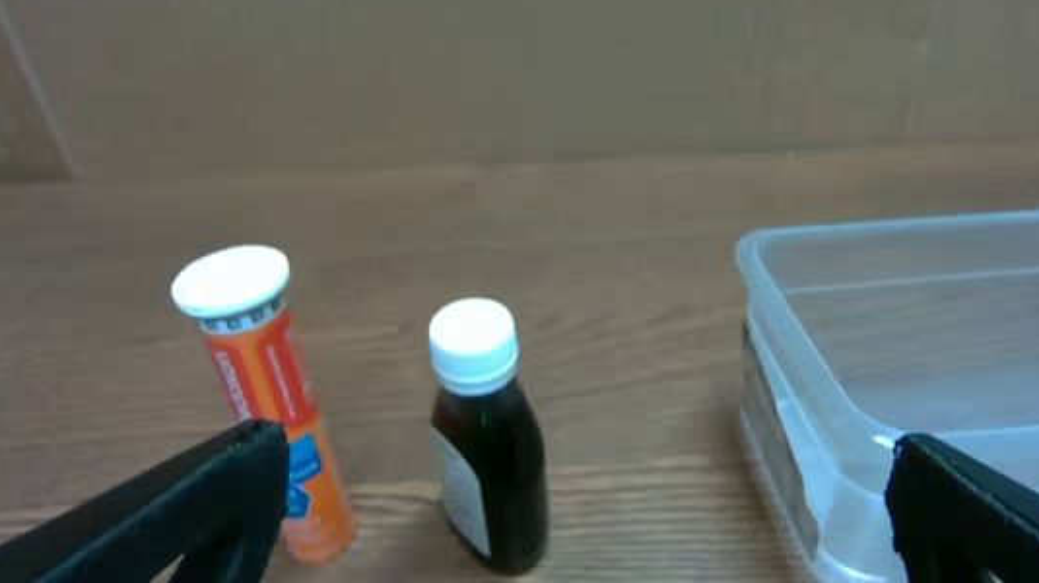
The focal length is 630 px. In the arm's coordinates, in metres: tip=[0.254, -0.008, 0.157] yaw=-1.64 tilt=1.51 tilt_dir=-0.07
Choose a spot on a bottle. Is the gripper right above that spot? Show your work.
Bottle: pixel (488, 434)
Where the gripper would land: below the picture
Gap right in the picture ≈ -0.033 m
Gap up in the picture ≈ 0.091 m
Picture right, in the arm's axes = (cos(yaw), sin(yaw)) = (cos(-1.64), sin(-1.64)) = (-0.069, -0.998)
Picture up, in the arm's axes = (-sin(yaw), cos(yaw)) = (0.998, -0.069)
Move = gap right × picture right + gap up × picture up = -0.033 × (-0.069, -0.998) + 0.091 × (0.998, -0.069) = (0.093, 0.027) m
New position = tip + move = (0.254, -0.008) + (0.093, 0.027) = (0.347, 0.019) m
Length of the move = √(0.093² + 0.027²) = 0.097 m
Lined up (within 0.02 m)? 0.097 ≥ 0.02, so no
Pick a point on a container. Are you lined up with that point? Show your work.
Container: pixel (997, 331)
Where the gripper would land: below the picture
Gap right in the picture ≈ 0.222 m
Gap up in the picture ≈ 0.202 m
Picture right, in the arm's axes = (cos(yaw), sin(yaw)) = (cos(-1.64), sin(-1.64)) = (-0.069, -0.998)
Picture up, in the arm's axes = (-sin(yaw), cos(yaw)) = (0.998, -0.069)
Move = gap right × picture right + gap up × picture up = 0.222 × (-0.069, -0.998) + 0.202 × (0.998, -0.069) = (0.186, -0.235) m
New position = tip + move = (0.254, -0.008) + (0.186, -0.235) = (0.440, -0.243) m
Length of the move = √(0.186² + (-0.235)²) = 0.300 m
Lined up (within 0.02 m)? 0.300 ≥ 0.02, so no
